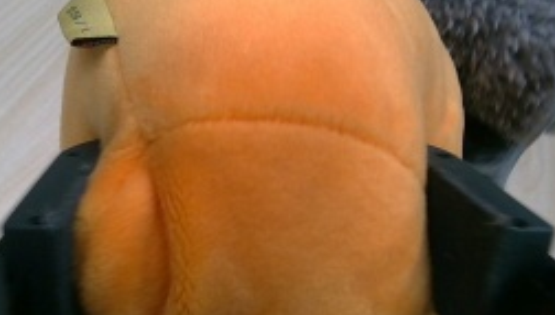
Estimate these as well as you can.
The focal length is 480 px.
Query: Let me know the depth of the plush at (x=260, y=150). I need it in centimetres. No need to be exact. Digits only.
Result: 7
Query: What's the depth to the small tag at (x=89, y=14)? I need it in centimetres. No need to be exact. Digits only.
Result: 8
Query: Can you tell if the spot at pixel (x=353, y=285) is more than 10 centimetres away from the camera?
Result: No
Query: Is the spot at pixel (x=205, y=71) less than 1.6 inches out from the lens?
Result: No
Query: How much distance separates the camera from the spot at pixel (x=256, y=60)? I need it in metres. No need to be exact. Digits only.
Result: 0.07
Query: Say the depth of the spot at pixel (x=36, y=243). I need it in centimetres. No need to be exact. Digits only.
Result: 6
